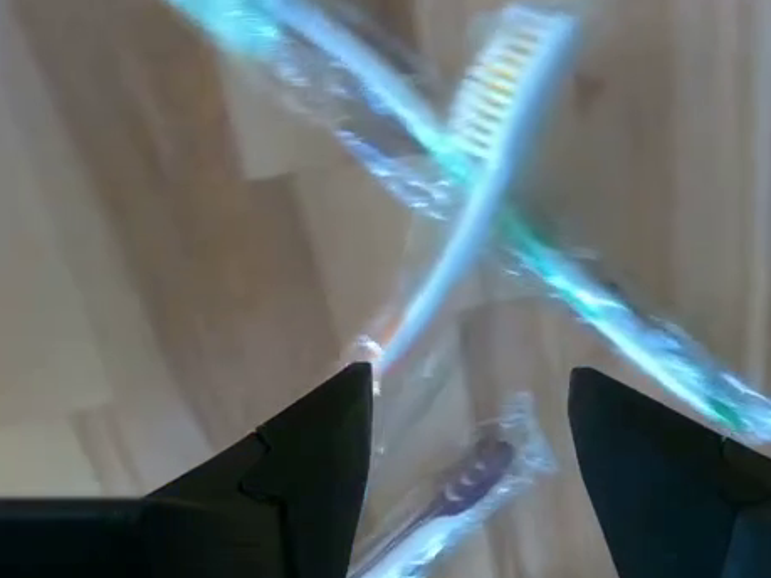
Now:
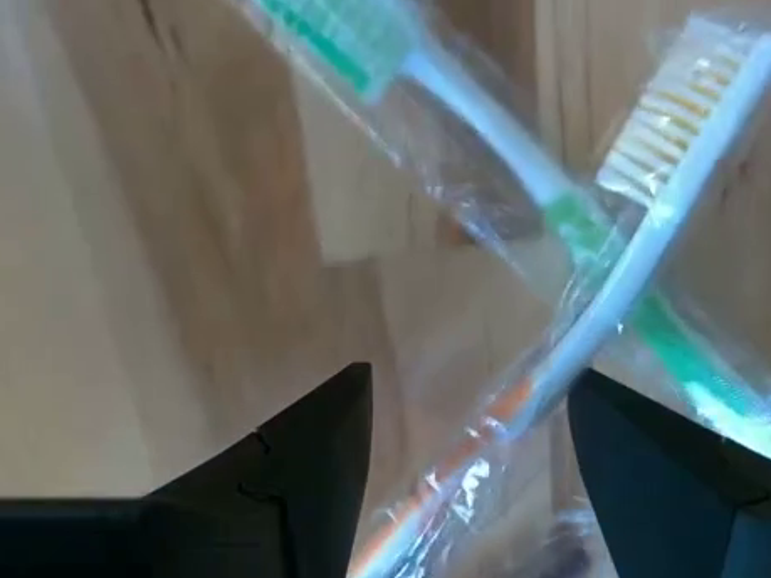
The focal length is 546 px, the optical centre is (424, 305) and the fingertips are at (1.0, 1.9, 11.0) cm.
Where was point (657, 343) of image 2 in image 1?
[525, 256]
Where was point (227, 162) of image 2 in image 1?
[156, 93]
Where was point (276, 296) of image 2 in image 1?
[208, 211]
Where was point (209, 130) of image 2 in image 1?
[139, 66]
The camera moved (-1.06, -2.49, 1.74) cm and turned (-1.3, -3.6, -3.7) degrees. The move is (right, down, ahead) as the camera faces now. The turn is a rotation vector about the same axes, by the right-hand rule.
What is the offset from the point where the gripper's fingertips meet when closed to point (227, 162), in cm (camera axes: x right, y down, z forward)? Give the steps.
Match in image 1: (156, 93)
Lens distortion: small
Without the rotation = (156, 93) rotated by (1.3, 3.6, 3.7) degrees = (209, 69)
Disparity in y = 69 - 162 = -93 px
Pixels from centre = 69 - 305 = -236 px
Depth = (focal length × move down - pixels from centre × move ahead) / disparity = (546 × (-2.49) - (-236) × 1.74) / (-93) = (-1359.54 - (-410.64)) / (-93) = -948.9 / (-93) = 10.2 cm
Right of the camera = (x - centre x) × depth / focal length = (227 - 424) × 10.2 / 546 = -3.7 cm
Down from the camera = (y - centre y) × depth / focal length = (162 - 305) × 10.2 / 546 = -2.7 cm
From the fingertips = (right, down, depth) - fingertips = (-3.7, -2.7, 10.2) - (1.0, 1.9, 11.0) = (-4.7, -4.6, -0.8) cm
Between the fingers? no
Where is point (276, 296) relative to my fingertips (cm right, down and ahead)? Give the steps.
Match in image 1: (208, 211)
Lens distortion: small
Without the rotation = (208, 211) rotated by (1.3, 3.6, 3.7) degrees = (253, 188)
Disparity in y = 188 - 296 = -108 px
Pixels from centre = 188 - 305 = -117 px
Depth = (focal length × move down - pixels from centre × move ahead) / disparity = (546 × (-2.49) - (-117) × 1.74) / (-108) = (-1359.54 - (-203.58)) / (-108) = -1155.96 / (-108) = 10.7 cm
Right of the camera = (x - centre x) × depth / focal length = (276 - 424) × 10.7 / 546 = -2.9 cm
Down from the camera = (y - centre y) × depth / focal length = (296 - 305) × 10.7 / 546 = -0.2 cm
From the fingertips = (right, down, depth) - fingertips = (-2.9, -0.2, 10.7) - (1.0, 1.9, 11.0) = (-3.9, -2.1, -0.3) cm
Between the fingers? no
